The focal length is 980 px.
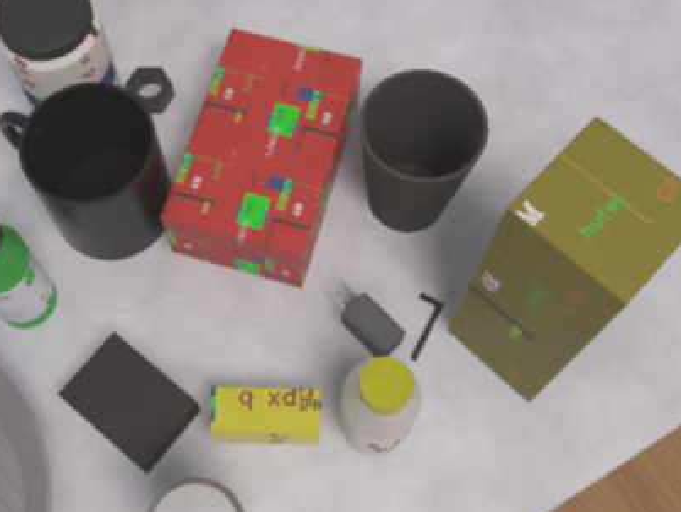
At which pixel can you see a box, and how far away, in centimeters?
[264, 157], 64.4 centimeters

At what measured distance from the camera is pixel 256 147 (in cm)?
64.6

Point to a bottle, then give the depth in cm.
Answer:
[2, 269], 57.5 cm

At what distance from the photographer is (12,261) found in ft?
1.90

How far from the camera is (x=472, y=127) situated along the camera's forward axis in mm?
629

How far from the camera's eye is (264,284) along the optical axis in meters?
0.68

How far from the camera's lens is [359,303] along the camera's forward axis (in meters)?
0.65

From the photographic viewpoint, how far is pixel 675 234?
0.47 m

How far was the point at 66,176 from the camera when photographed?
27.63 inches

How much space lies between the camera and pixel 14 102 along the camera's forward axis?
726 millimetres

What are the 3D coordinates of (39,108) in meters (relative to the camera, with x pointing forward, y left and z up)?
(0.615, 0.195, 0.095)
